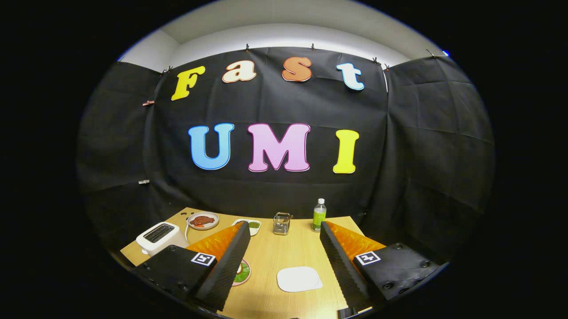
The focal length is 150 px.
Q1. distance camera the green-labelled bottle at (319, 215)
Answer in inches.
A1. 25.3

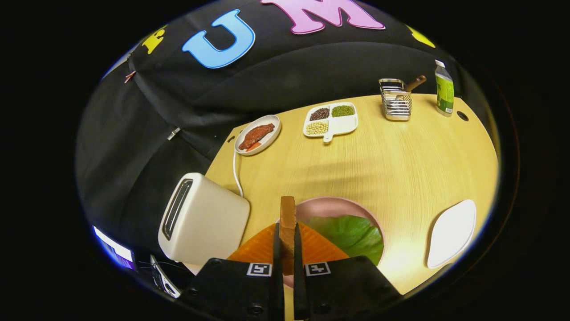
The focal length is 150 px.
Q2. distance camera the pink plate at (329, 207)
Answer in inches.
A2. 9.2

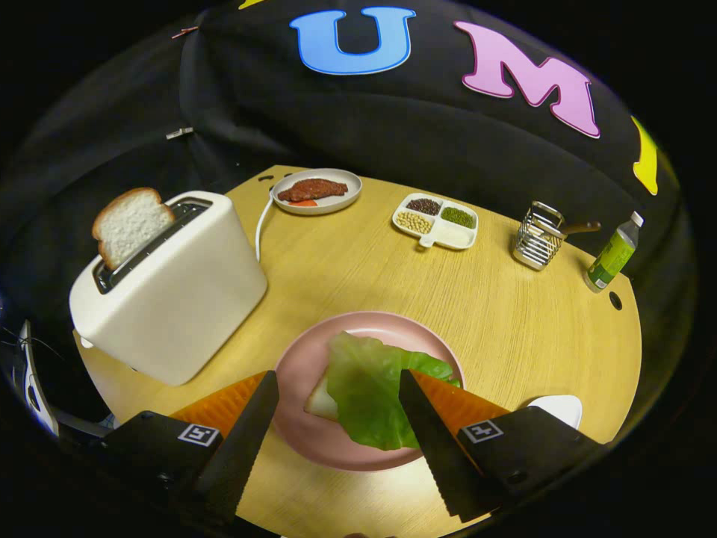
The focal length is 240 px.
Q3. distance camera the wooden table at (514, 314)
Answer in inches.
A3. 12.2

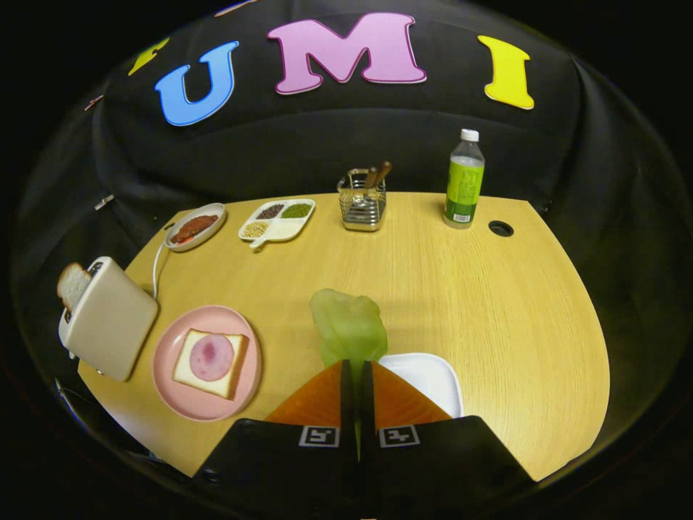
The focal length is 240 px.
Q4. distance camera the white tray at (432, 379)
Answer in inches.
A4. 8.7

